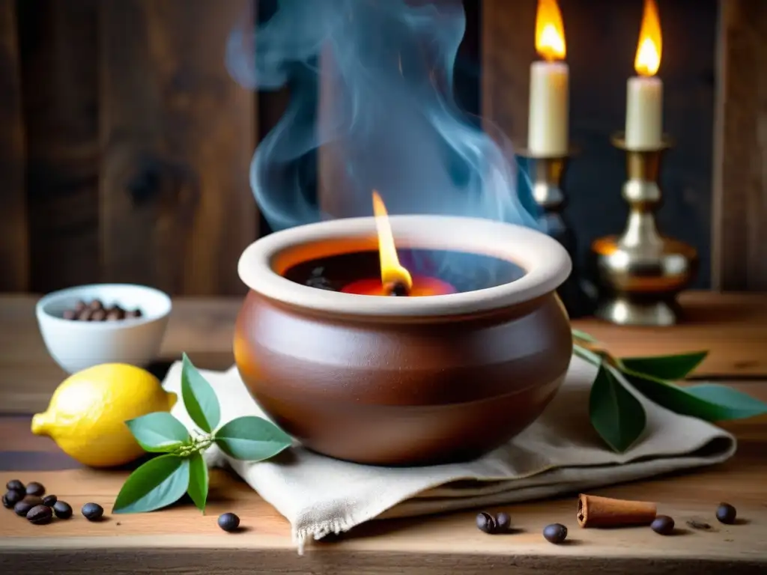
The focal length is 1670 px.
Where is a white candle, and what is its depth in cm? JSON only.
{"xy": [548, 108], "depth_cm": 130.1}
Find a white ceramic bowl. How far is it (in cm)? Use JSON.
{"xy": [104, 334], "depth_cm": 115.4}
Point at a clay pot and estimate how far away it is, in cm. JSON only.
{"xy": [404, 344], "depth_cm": 93.9}
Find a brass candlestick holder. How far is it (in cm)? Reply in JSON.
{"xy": [642, 251], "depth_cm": 130.9}
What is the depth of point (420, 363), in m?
0.938
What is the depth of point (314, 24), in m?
1.433
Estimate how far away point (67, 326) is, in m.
1.150
